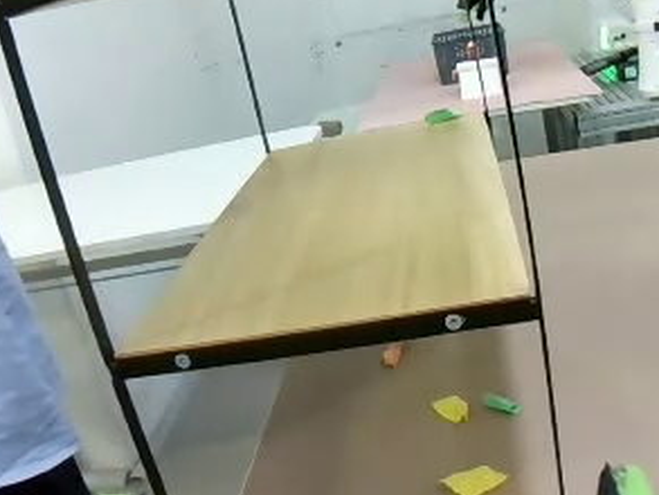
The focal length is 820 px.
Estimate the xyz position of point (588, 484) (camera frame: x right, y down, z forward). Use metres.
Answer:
(0.156, 0.142, 0.459)

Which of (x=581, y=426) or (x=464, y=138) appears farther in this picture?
(x=464, y=138)

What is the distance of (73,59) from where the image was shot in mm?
2350

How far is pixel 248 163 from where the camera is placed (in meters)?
1.503

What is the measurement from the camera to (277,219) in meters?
0.535

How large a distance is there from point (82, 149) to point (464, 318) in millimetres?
2160

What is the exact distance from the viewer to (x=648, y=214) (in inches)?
32.64

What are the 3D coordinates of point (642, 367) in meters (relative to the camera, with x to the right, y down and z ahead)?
(0.229, 0.087, 0.563)

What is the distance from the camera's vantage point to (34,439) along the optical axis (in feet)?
2.094

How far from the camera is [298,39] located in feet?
12.035

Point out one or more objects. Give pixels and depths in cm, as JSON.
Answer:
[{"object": "shelf", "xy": [331, 230], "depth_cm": 48.9}]

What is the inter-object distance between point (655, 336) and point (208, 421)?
6.483ft

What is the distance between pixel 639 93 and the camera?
2012mm

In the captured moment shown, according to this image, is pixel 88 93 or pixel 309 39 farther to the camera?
pixel 309 39

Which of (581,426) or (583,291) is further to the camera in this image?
(583,291)

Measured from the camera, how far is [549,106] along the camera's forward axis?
186.6 centimetres

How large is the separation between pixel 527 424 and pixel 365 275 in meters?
0.202

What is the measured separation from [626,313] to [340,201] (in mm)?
275
